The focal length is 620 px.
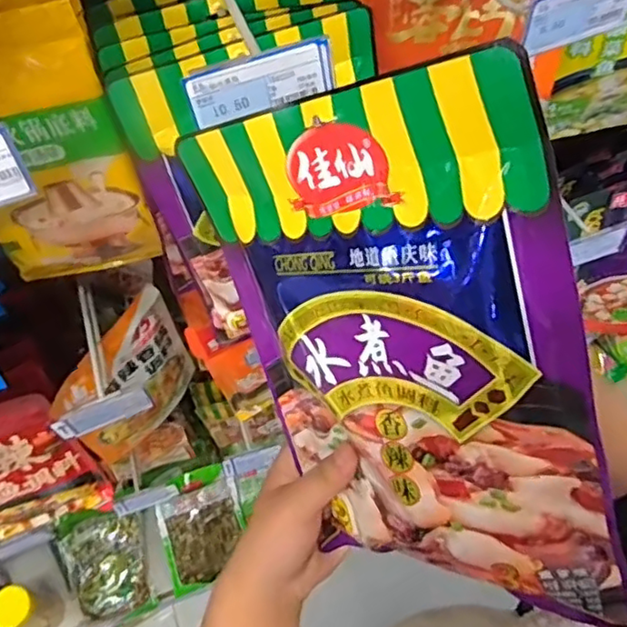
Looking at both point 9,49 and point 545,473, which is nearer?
point 545,473

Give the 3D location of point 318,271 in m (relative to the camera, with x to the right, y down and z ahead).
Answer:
(0.002, -0.020, 0.292)

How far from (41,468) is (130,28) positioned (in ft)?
1.820

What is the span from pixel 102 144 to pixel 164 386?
0.453 metres

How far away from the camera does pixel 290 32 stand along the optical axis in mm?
404

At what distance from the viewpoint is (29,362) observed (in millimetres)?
700

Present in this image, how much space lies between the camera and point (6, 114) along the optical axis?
1.486 feet

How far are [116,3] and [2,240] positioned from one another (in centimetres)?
24.0

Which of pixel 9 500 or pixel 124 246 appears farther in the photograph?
pixel 9 500

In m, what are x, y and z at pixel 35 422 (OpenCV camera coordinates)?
(-0.314, 0.121, 0.704)

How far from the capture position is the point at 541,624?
1.032ft

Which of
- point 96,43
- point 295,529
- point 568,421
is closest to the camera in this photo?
point 568,421

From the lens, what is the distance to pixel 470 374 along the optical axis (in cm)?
26.2

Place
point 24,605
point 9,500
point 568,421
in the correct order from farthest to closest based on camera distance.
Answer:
1. point 24,605
2. point 9,500
3. point 568,421

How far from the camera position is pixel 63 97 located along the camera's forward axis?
0.446m

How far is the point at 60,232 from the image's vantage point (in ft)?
1.801

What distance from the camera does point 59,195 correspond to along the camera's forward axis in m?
0.518

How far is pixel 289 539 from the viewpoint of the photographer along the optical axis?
1.171 feet

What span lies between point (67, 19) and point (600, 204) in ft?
2.159

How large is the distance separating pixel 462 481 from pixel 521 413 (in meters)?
0.048

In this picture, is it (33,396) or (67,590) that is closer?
(33,396)

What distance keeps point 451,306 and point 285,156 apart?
0.333ft

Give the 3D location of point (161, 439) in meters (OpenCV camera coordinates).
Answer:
(-0.255, 0.208, 1.045)
